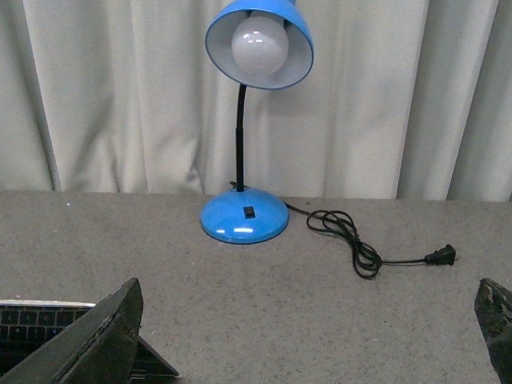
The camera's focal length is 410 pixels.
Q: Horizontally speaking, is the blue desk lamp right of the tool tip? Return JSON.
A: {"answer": false}
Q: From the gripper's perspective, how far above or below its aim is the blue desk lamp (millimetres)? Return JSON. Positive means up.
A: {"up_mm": 3}
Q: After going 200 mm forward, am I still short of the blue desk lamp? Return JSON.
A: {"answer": true}
